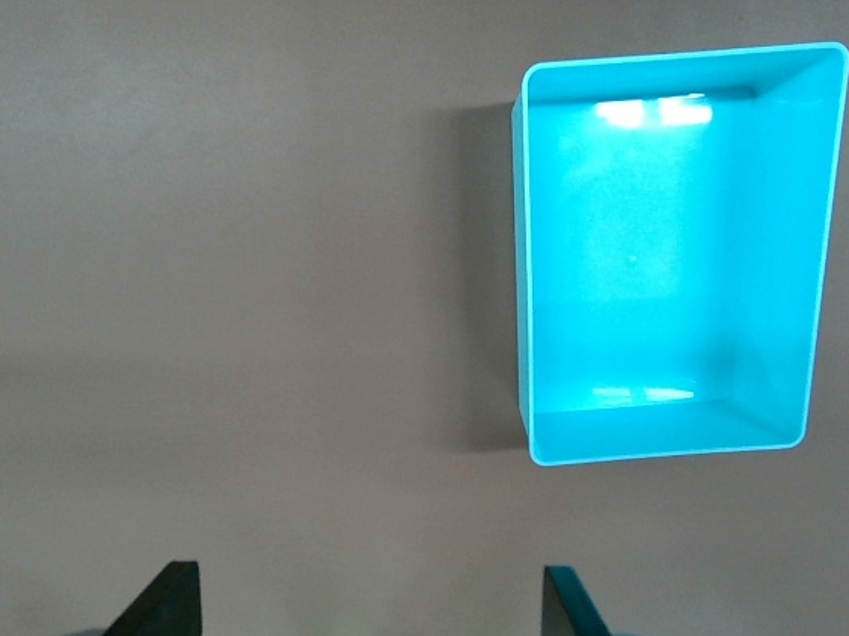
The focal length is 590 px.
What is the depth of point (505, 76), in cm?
51.7
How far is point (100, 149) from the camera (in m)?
0.527
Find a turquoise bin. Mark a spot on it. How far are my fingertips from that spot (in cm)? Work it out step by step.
Where the fingertips would meet: pixel (377, 576), depth ~ 16.4 cm
Turquoise bin: pixel (674, 174), depth ~ 54.2 cm
Forward = object depth - fingertip depth = 54.2 - 16.4 = 37.8 cm
Right of the fingertips ~ 25.3 cm
Down from the fingertips ~ -23.8 cm
Distance = sqrt(forward**2 + right**2 + down**2) = sqrt(37.8**2 + 25.3**2 + (-23.8)**2) = 51.3 cm
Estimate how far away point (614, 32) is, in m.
0.509
